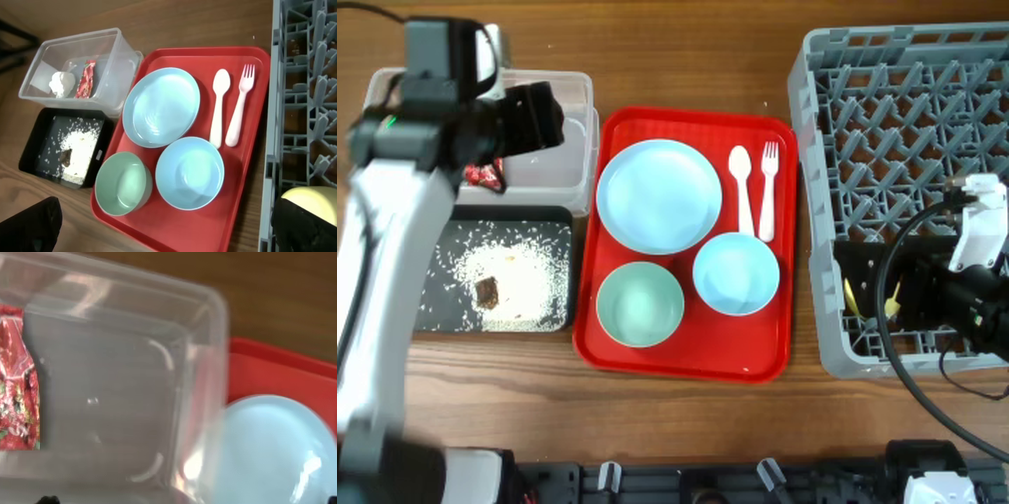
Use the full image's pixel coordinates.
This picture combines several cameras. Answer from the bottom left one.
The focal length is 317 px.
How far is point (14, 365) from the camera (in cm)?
28.4
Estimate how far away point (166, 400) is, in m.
0.330
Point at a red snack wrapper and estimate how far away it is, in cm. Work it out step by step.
Position in the image: (7, 380)
Edge pixels: (4, 304), (4, 449)
Size in pixels = 449 − 304 = 145 px
Real size ≈ 13.4 cm
Distance = focal length × real size / size in pixels = 317 × 13.4 / 145 = 29.3 cm
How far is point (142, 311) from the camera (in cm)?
30.1
